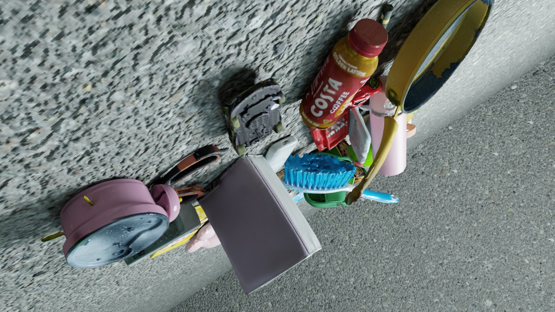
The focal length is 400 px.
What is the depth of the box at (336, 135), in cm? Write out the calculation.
Edges: (341, 117), (361, 164)
True size across the line of sight: about 9.7 cm
Size in the image = sqrt((361 - 341)^2 + (164 - 117)^2) = 51 px
Distance = focal length * true size / size in the image = 400 * 9.7 / 51 = 76.1 cm
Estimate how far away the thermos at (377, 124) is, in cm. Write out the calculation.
Edges: (382, 75), (391, 176)
True size across the line of sight: about 18.9 cm
Size in the image = sqrt((391 - 382)^2 + (176 - 75)^2) = 101 px
Distance = focal length * true size / size in the image = 400 * 18.9 / 101 = 74.9 cm
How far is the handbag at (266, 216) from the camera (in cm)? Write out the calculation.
Edges: (223, 171), (285, 271)
True size across the line of sight: about 20.3 cm
Size in the image = sqrt((285 - 223)^2 + (271 - 171)^2) = 118 px
Distance = focal length * true size / size in the image = 400 * 20.3 / 118 = 68.8 cm
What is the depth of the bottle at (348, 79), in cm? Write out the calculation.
Edges: (378, 22), (309, 126)
True size across the line of sight: about 15.9 cm
Size in the image = sqrt((378 - 309)^2 + (126 - 22)^2) = 125 px
Distance = focal length * true size / size in the image = 400 * 15.9 / 125 = 50.9 cm
